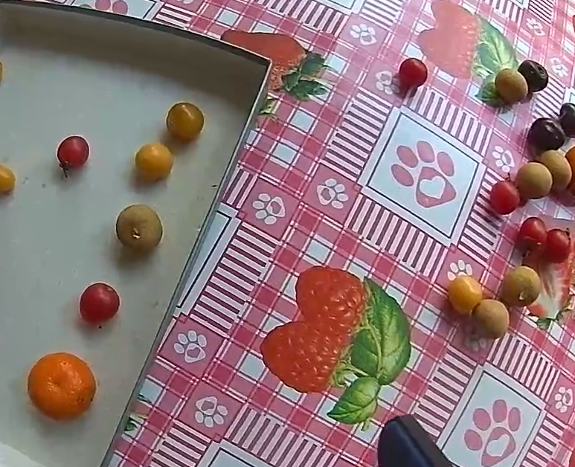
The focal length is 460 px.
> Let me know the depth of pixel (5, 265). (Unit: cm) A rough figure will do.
Its depth is about 25 centimeters.
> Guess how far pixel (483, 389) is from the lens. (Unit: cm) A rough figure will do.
Somewhere near 27 centimeters.
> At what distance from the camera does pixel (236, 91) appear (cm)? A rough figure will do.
Somewhere near 29 centimeters.
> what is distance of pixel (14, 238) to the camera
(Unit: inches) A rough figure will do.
Pixel (14, 238) sits about 10 inches away.
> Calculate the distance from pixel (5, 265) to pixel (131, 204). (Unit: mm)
I get 92 millimeters.
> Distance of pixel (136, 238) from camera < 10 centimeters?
No.
